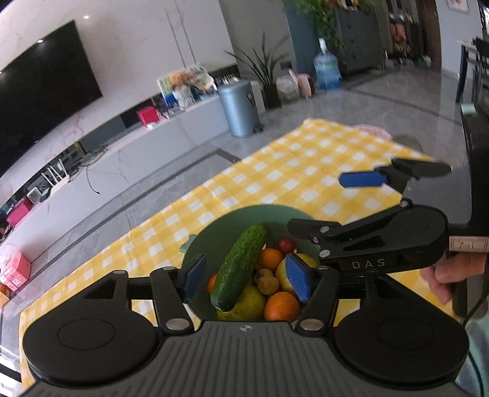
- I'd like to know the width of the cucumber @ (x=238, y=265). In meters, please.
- 0.037 meters
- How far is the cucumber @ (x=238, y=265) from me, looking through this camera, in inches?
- 10.1 inches
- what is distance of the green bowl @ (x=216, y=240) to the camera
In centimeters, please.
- 34.0 centimeters
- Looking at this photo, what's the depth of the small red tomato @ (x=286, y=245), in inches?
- 12.7 inches
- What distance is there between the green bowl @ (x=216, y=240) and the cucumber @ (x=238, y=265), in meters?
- 0.092 meters
